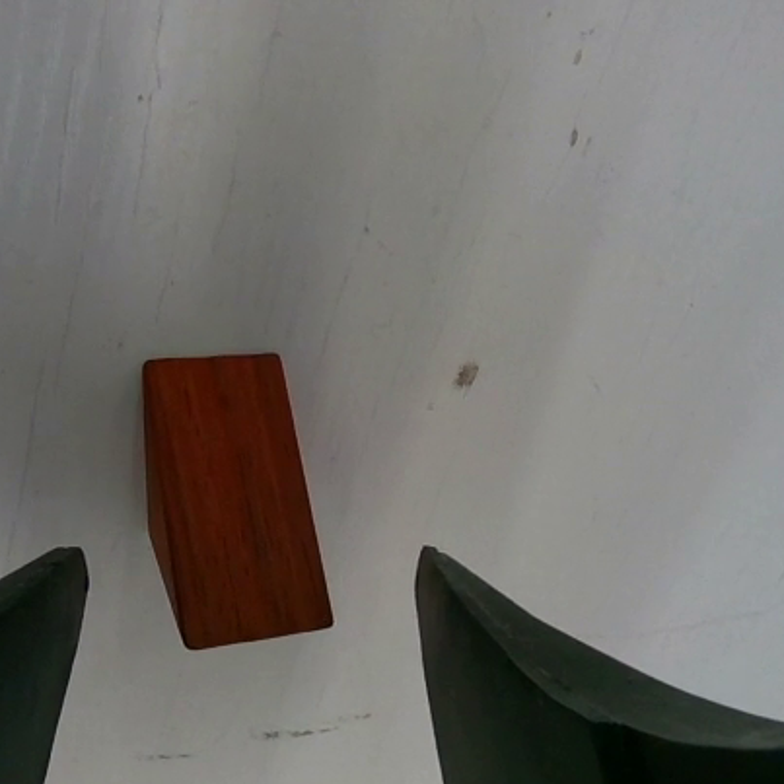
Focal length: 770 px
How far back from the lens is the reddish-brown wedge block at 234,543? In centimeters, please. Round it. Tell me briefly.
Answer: Somewhere near 15 cm.
